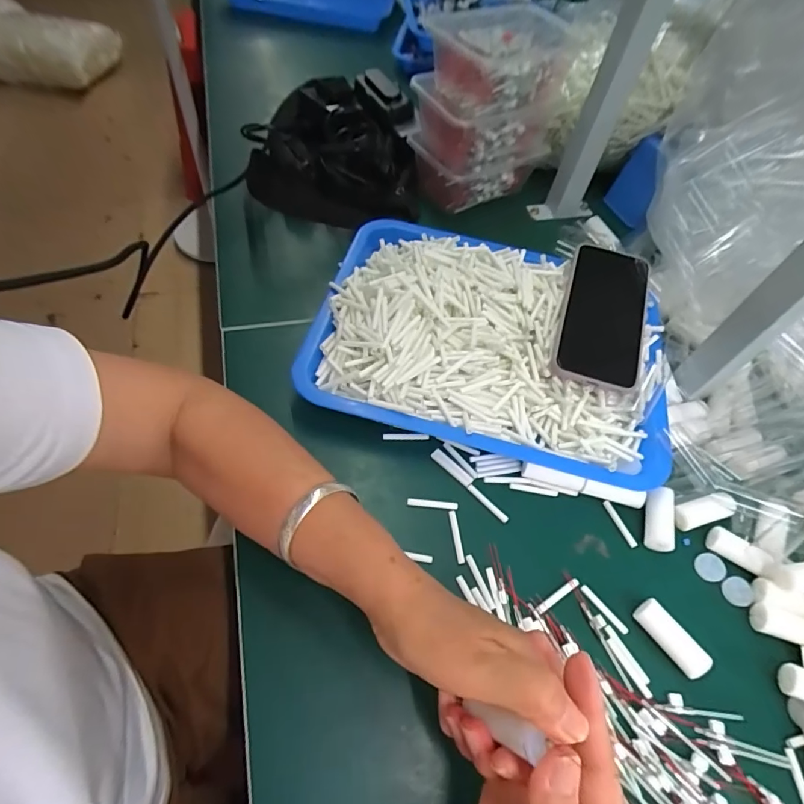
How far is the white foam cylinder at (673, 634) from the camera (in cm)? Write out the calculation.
Endpoints: (641, 603), (705, 674)
Real size ≈ 6.9 cm
Apparent size = √((705 − 641)² + (674 − 603)²) = 96 px
Focal length ≈ 460 px
Depth = focal length × real size / apparent size = 460 × 6.9 / 96 = 33.1 cm
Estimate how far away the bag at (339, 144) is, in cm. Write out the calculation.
Endpoints: (249, 154), (413, 154)
Real size ≈ 20.2 cm
Apparent size = 413 − 249 = 164 px
Depth = focal length × real size / apparent size = 460 × 20.2 / 164 = 56.7 cm
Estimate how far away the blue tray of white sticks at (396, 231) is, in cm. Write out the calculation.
Endpoints: (295, 355), (672, 455)
Real size ≈ 37.5 cm
Apparent size = √((672 − 295)² + (455 − 355)²) = 390 px
Depth = focal length × real size / apparent size = 460 × 37.5 / 390 = 44.2 cm
